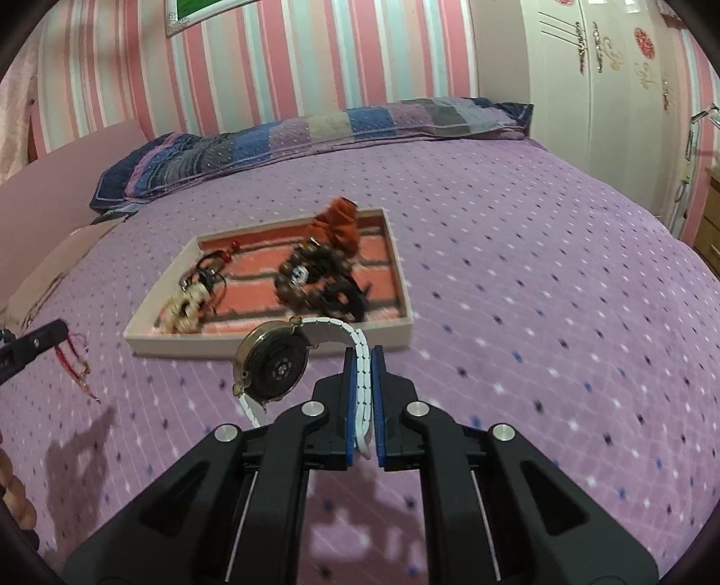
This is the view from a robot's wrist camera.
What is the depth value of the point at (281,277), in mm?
Maybe 315mm.
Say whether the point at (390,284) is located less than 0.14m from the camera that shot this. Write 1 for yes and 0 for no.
0
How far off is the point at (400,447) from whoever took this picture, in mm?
Roughly 67mm.
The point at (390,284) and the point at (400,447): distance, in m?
roughly 0.255m
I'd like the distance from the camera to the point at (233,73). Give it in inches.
Roughly 46.8in from the viewpoint.
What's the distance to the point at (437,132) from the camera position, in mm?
It's about 952mm away.
